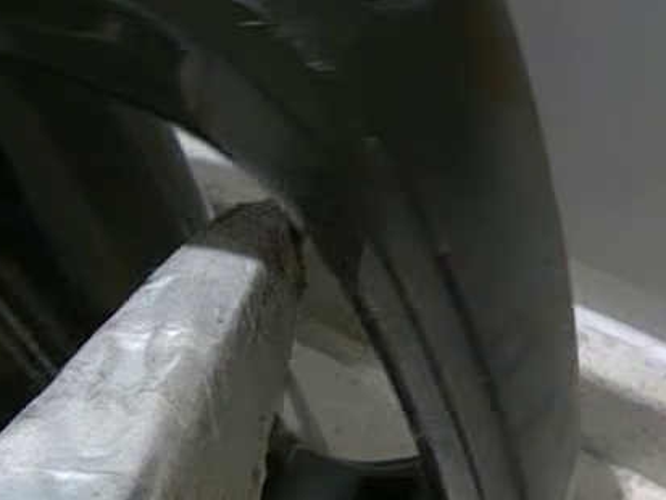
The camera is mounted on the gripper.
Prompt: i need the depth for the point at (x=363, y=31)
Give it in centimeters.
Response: about 8.3 cm

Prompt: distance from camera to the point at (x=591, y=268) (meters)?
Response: about 0.241 m

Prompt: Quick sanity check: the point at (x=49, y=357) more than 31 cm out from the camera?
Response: no

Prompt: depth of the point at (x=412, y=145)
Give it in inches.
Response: about 3.5 in

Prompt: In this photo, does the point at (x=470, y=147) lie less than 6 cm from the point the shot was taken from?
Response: no

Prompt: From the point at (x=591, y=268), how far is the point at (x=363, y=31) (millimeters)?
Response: about 170 mm

